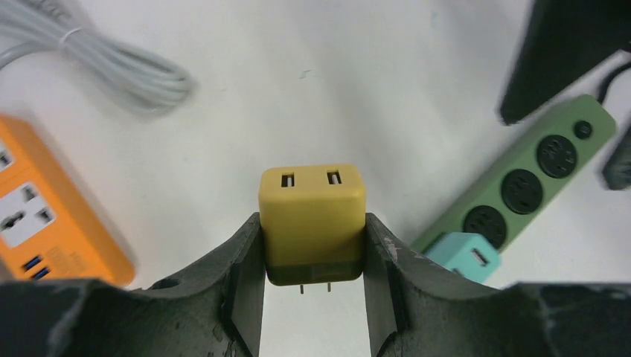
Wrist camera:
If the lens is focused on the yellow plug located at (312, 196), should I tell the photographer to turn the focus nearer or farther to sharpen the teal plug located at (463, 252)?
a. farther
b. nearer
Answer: a
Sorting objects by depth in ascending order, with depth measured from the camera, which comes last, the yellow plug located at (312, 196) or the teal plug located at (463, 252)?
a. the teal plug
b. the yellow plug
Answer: a
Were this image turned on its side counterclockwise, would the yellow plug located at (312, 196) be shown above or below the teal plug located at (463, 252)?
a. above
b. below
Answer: b
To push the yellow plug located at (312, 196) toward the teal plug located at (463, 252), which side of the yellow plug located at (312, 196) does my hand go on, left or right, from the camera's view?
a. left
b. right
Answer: a
